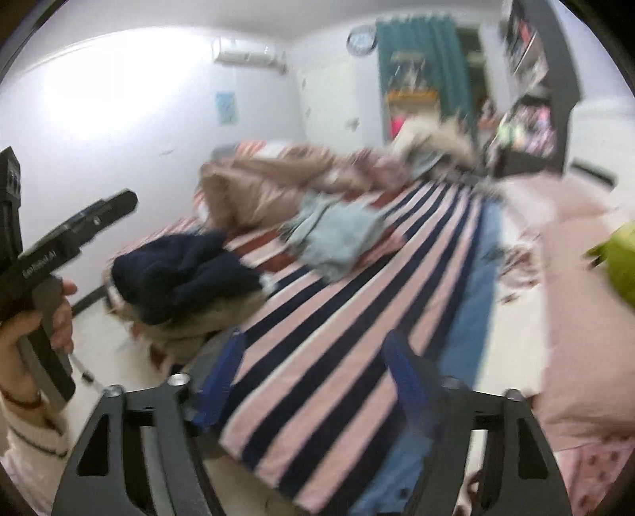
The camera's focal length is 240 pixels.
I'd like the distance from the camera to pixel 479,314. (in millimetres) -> 358 mm.
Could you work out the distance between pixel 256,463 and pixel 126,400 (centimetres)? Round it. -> 24 cm.
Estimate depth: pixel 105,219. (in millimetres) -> 116 mm.
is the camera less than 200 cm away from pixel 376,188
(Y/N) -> Y.
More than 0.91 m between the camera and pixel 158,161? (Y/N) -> Y.
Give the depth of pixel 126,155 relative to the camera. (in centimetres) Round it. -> 157 cm.
